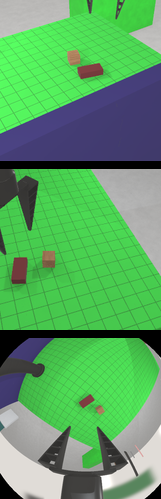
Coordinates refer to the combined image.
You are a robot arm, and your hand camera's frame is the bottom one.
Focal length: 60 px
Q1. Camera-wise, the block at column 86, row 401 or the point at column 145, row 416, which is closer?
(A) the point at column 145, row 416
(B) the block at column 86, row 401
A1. (B) the block at column 86, row 401

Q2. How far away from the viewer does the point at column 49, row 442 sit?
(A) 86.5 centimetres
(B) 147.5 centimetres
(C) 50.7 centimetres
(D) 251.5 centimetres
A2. (B) 147.5 centimetres

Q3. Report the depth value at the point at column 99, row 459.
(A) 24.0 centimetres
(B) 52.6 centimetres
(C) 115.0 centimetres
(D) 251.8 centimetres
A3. (C) 115.0 centimetres

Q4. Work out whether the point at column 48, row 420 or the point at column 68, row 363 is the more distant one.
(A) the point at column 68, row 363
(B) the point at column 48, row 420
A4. (B) the point at column 48, row 420

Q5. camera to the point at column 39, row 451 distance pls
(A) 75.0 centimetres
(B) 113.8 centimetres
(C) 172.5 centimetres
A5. (C) 172.5 centimetres

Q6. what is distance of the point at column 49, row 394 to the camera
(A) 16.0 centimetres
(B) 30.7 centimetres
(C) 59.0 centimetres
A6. (B) 30.7 centimetres

